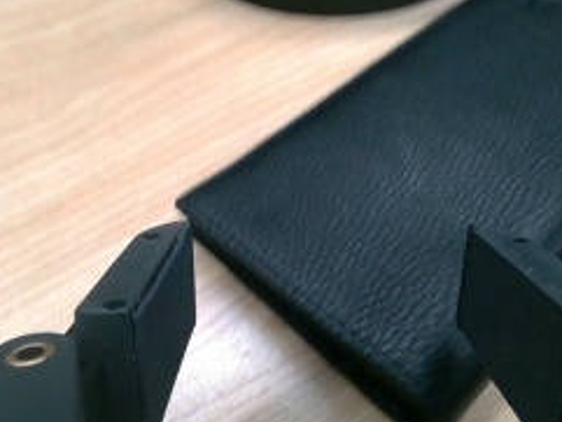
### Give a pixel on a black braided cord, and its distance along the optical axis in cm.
I don't see any black braided cord in this image.

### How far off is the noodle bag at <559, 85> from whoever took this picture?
This image doesn't seem to have a noodle bag in it.

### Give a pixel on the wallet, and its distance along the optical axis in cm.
<462, 197>, 15 centimeters

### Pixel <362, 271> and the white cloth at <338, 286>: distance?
I can't spot any white cloth.

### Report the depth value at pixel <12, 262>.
The camera is 16 centimeters from pixel <12, 262>.

